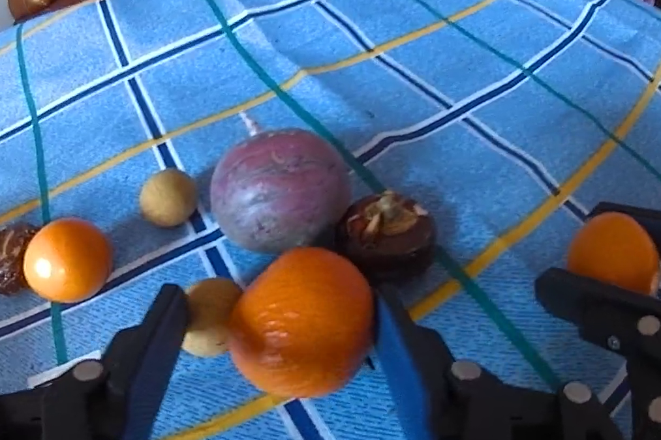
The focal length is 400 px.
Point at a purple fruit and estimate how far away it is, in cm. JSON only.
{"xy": [280, 190], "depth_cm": 13.2}
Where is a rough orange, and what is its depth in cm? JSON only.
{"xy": [303, 321], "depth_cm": 10.0}
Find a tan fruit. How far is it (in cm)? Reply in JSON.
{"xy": [208, 314], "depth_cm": 11.5}
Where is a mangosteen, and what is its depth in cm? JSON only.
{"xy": [387, 236], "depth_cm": 13.8}
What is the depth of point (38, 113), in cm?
24.8
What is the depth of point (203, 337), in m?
0.115
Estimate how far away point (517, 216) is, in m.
0.156
